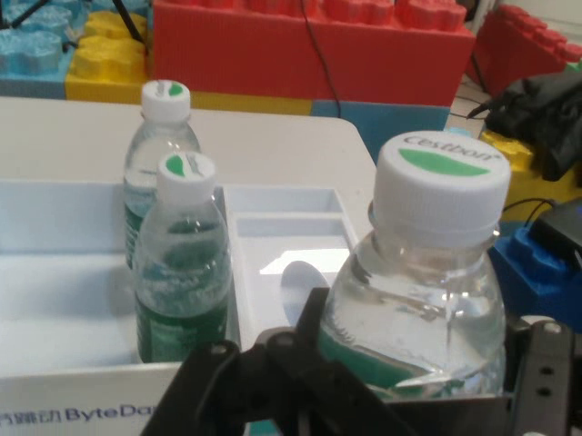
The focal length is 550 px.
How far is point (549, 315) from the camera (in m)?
0.990
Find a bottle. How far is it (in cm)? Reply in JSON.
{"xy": [183, 272], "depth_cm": 31.7}
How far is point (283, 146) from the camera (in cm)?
71.8
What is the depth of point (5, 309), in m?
0.436
